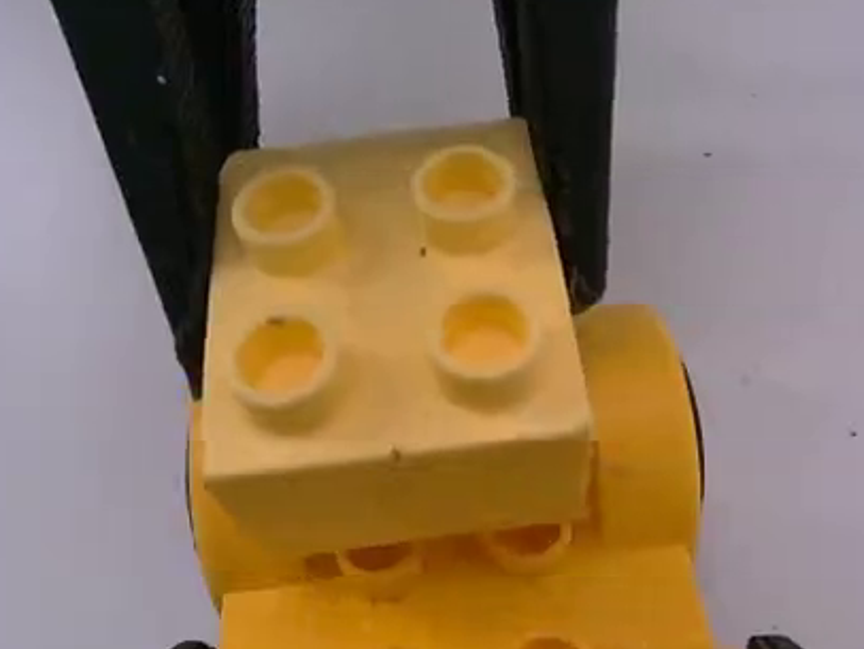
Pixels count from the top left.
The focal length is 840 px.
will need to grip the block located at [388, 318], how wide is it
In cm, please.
3.2 cm.
